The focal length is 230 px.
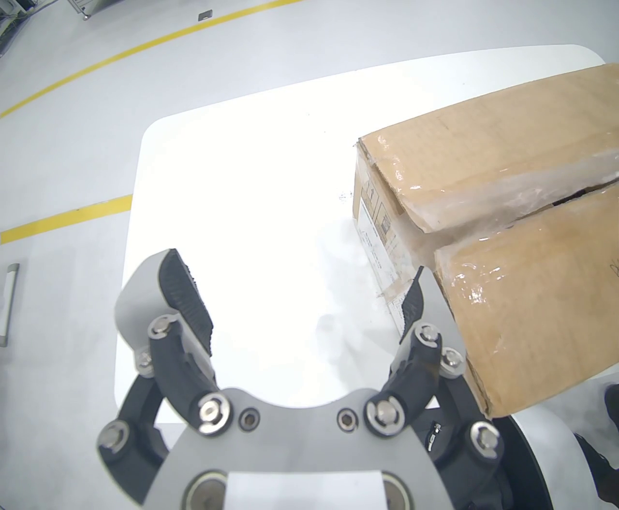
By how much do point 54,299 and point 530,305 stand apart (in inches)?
70.50

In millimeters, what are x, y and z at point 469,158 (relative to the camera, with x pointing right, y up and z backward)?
(138, 81, -183)

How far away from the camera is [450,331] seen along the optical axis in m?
0.087

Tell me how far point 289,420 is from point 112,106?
7.251 ft

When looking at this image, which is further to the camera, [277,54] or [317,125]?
[277,54]

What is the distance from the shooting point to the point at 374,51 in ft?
4.245

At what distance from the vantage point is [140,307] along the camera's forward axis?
8.4cm

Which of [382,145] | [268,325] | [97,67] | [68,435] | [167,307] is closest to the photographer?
[167,307]

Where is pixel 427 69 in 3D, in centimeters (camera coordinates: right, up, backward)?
(24.3, 36.2, -42.1)

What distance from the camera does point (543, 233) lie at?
15.6 centimetres

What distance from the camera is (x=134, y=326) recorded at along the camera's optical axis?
84 millimetres

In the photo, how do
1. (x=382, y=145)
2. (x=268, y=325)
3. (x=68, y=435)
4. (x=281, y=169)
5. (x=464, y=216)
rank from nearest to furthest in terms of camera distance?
1. (x=464, y=216)
2. (x=382, y=145)
3. (x=268, y=325)
4. (x=281, y=169)
5. (x=68, y=435)

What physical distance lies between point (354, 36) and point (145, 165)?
1604 mm

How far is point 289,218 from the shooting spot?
0.382 m

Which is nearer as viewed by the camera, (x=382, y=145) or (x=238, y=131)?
(x=382, y=145)

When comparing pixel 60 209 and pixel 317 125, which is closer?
pixel 317 125

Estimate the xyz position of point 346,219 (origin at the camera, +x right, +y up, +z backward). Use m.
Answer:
(0.072, 0.060, -0.366)

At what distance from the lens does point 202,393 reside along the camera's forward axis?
0.205 feet

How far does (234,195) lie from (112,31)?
280.9 centimetres

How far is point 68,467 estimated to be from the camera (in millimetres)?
891

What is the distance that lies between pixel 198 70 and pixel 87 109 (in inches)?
34.69

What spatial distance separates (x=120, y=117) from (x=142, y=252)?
1.662 metres

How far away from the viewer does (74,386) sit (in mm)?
1000
